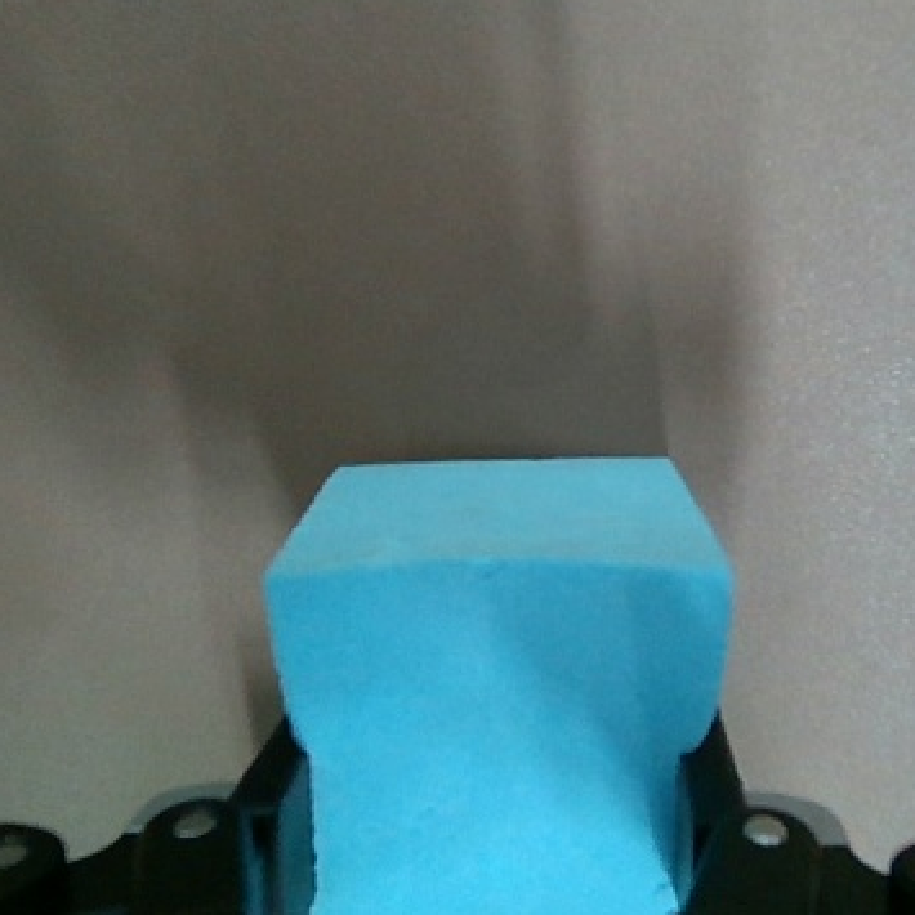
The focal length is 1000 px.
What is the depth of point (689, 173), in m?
0.168
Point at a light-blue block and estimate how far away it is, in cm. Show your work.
Pixel: (501, 630)
Opposite edges: (291, 721), (714, 706)
Span in the image = sqrt((714 - 291)^2 + (721 - 706)^2) = 423 px
True span ≈ 5.5 cm
Depth = focal length * true span / span in the image = 1000 * 5.5 / 423 = 13.0 cm
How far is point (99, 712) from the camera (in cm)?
21.3
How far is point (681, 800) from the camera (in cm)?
13.5
